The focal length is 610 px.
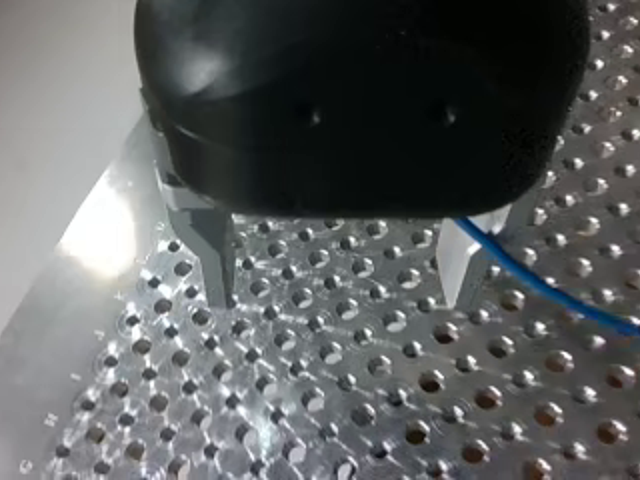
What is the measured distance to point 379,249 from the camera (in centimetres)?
26.0

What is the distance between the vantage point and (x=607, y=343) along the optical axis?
0.222m

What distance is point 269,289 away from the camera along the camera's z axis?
260 mm

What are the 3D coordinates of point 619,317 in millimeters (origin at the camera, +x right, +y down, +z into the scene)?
(108, 28, 226)

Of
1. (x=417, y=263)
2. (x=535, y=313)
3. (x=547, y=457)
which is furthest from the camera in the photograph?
(x=417, y=263)

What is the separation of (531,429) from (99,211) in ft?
0.719

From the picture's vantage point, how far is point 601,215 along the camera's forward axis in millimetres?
249

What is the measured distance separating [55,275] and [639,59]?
28.9cm

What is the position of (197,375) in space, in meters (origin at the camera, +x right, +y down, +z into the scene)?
(-0.050, 0.055, 0.244)

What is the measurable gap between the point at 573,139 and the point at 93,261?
0.736ft

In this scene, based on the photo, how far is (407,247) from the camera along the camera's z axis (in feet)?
0.847

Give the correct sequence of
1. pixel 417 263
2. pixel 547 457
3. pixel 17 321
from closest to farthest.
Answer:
pixel 547 457
pixel 417 263
pixel 17 321

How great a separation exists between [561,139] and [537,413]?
0.401 ft

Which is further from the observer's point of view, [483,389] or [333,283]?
[333,283]

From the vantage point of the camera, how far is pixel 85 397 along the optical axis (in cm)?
24.8

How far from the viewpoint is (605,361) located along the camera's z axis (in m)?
0.218

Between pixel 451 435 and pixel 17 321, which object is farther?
pixel 17 321

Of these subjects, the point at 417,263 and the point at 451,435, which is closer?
the point at 451,435

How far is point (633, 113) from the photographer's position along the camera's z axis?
27.2cm

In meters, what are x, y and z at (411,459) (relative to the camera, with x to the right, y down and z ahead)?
(0.032, 0.077, 0.213)

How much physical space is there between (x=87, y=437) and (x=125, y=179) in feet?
0.433

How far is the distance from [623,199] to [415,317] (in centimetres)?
9.6

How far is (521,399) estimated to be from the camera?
217 mm
